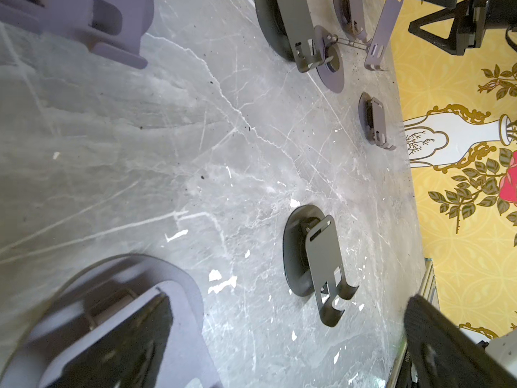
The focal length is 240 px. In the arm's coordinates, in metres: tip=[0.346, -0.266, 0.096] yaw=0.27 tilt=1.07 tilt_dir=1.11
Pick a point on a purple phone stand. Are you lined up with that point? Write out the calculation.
Purple phone stand: pixel (88, 1)
Spot straight below the gripper: (179, 284)
Gap right in the image ~ -0.068 m
Gap up in the image ~ 0.125 m
Image right, in the arm's axes = (cos(yaw), sin(yaw)) = (cos(0.27), sin(0.27)) = (0.964, 0.267)
Image up, in the arm's axes = (-sin(yaw), cos(yaw)) = (-0.267, 0.964)
Move = gap right * image right + gap up * image up = -0.068 * (0.964, 0.267) + 0.125 * (-0.267, 0.964) = (-0.099, 0.102) m
New position = tip + move = (0.346, -0.266) + (-0.099, 0.102) = (0.247, -0.164) m
Distance to move = sqrt((-0.099)**2 + 0.102**2) = 0.142 m
Lined up (within 0.02 m)? 0.142 >= 0.02, so no
